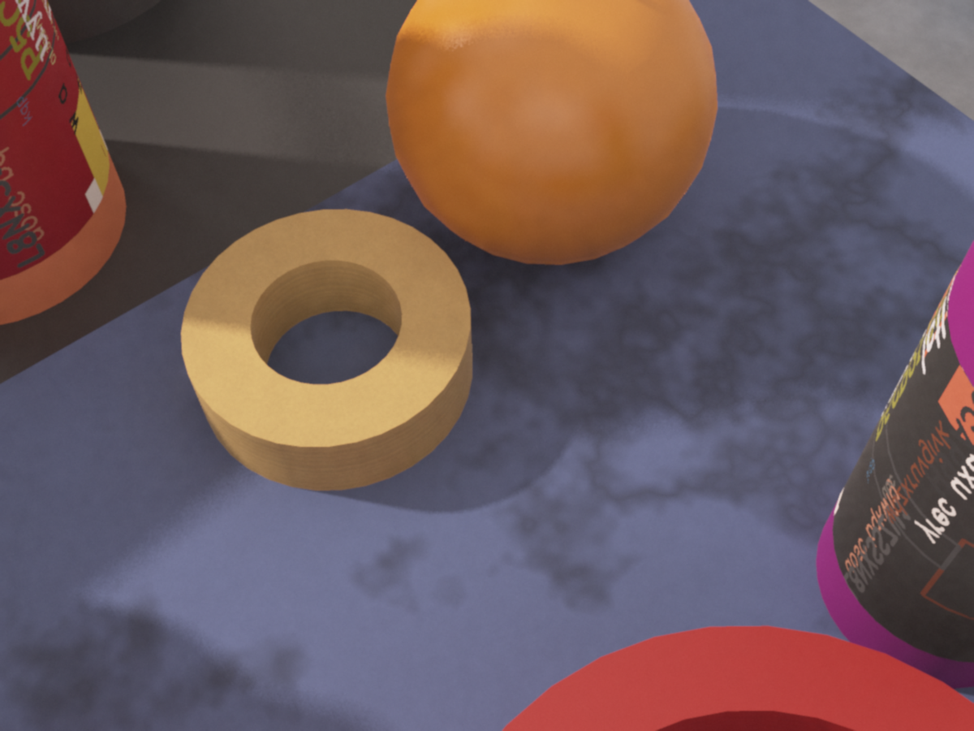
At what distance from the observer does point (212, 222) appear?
291mm

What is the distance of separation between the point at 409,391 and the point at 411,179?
48 mm

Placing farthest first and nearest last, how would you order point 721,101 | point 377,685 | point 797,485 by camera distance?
point 721,101 > point 797,485 > point 377,685

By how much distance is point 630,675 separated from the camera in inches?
7.08

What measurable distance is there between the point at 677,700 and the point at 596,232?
0.105 meters

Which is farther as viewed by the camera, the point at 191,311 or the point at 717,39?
the point at 717,39

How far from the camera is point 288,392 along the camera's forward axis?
0.793ft

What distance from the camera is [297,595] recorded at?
238 mm

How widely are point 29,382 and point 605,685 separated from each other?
155 mm

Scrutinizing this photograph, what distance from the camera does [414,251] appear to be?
0.261 meters

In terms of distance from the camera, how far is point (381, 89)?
0.315 m

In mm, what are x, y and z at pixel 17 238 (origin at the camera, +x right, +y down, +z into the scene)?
(-101, -27, 257)

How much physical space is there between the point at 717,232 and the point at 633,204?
0.160 ft

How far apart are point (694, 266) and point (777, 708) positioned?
12.9cm

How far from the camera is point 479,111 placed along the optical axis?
23.4cm

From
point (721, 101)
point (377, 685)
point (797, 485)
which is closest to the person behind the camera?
point (377, 685)

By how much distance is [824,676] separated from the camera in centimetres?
17.9

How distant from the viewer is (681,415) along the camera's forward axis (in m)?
0.260

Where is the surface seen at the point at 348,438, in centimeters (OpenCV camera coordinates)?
(-2.7, 1.4, 23.6)

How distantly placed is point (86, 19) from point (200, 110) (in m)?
0.045

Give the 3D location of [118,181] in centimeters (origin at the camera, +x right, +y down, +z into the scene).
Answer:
(-9.0, -4.5, 29.0)

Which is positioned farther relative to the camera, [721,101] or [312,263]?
[721,101]
